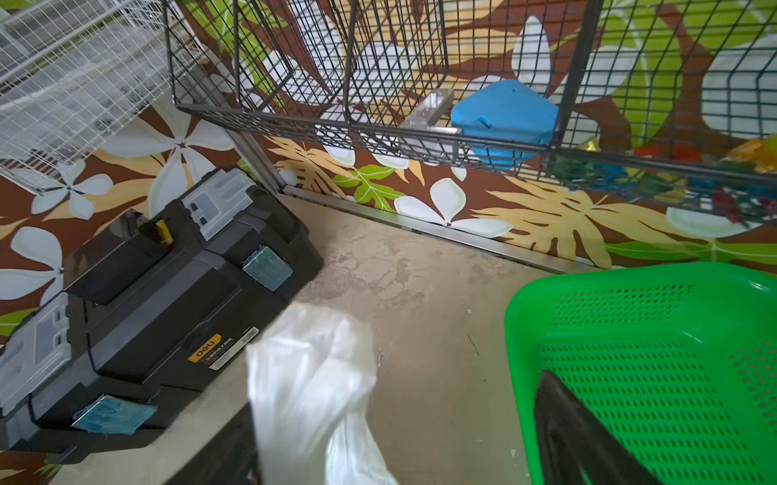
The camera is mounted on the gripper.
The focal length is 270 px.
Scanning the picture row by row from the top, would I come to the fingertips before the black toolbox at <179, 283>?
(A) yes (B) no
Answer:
B
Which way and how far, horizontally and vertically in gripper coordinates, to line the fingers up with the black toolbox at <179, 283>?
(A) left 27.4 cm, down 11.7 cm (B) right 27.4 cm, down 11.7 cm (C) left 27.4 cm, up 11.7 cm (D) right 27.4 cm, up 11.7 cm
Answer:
A
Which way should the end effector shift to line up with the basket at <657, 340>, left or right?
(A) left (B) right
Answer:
B
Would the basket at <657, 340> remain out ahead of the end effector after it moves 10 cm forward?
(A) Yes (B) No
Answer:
A
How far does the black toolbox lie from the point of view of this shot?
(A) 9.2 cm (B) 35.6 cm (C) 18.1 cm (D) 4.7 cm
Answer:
B
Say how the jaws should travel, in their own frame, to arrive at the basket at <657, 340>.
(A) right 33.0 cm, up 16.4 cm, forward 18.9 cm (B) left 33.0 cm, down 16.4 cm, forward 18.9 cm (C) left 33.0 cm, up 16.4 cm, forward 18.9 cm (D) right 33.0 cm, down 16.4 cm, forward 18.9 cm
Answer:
D
